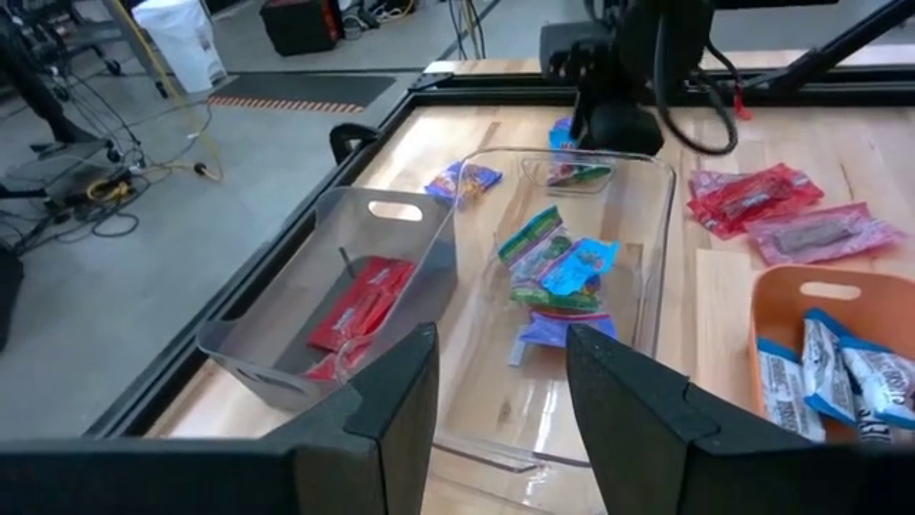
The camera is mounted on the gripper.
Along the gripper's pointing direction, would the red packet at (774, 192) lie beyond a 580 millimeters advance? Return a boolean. false
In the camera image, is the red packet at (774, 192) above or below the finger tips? In the camera image, the red packet at (774, 192) is above the finger tips.
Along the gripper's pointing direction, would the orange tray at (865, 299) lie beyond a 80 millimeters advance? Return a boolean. true
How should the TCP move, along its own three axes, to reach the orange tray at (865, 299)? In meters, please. Go 0.261 meters to the right, 0.074 meters down and 0.186 meters forward.
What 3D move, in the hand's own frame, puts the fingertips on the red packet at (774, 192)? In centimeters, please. In the gripper's frame, the offset from the fingertips to the red packet at (774, 192) is 28.9 centimeters to the right, 3.2 centimeters down and 34.3 centimeters forward.
